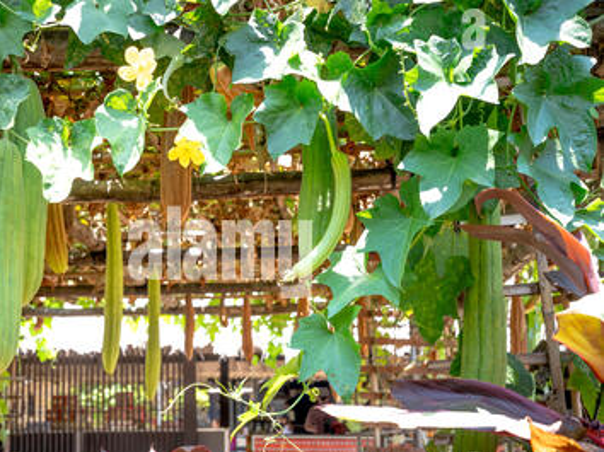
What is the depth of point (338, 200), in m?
1.194
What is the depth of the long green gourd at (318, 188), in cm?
127.4
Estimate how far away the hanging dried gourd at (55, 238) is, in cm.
278.5
